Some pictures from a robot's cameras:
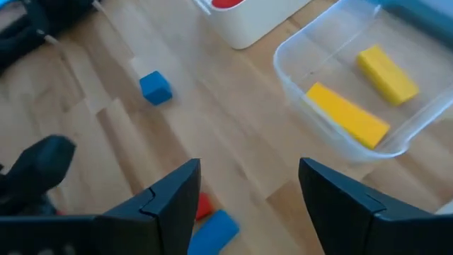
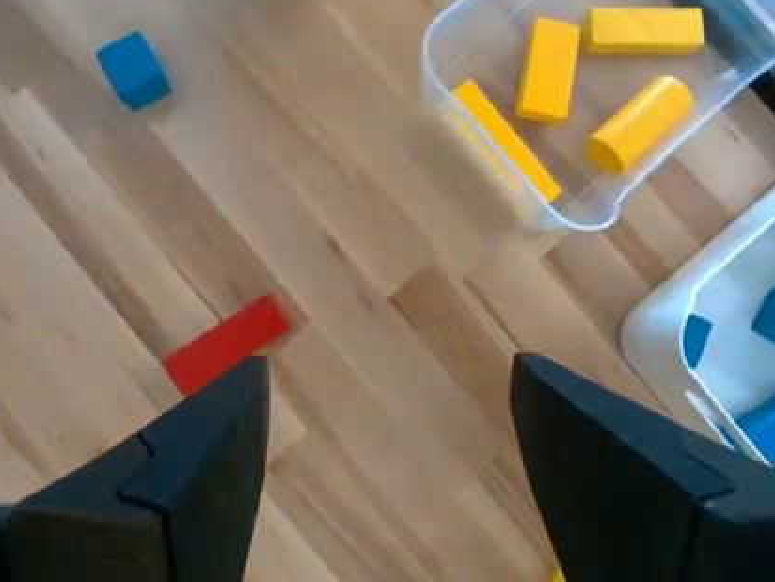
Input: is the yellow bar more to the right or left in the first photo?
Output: Right.
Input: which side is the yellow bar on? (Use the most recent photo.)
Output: Right.
